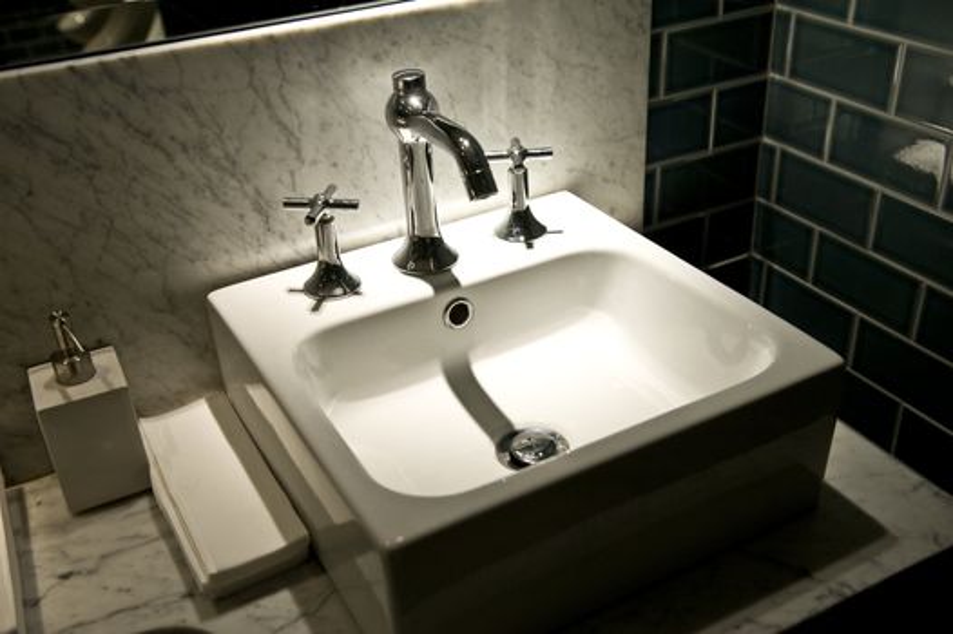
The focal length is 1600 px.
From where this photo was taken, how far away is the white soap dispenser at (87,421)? ~131.4 cm
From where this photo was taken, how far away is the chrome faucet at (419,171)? ~137.5 cm
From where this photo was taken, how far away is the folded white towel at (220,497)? ~133.6 cm
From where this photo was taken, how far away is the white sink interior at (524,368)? ~143.2 cm
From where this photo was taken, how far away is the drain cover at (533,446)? ~133.9 cm
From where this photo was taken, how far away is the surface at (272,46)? ~134.2 cm
